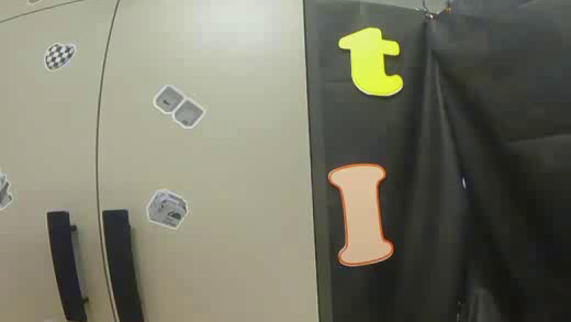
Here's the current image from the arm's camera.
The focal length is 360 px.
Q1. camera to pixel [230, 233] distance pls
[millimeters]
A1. 373 millimeters

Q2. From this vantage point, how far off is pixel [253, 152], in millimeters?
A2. 389 millimeters

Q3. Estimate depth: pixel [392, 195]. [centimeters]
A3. 97.5 centimeters

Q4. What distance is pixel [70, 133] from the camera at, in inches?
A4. 14.5 inches

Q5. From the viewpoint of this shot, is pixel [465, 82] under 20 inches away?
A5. no

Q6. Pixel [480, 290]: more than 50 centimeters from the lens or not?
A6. yes

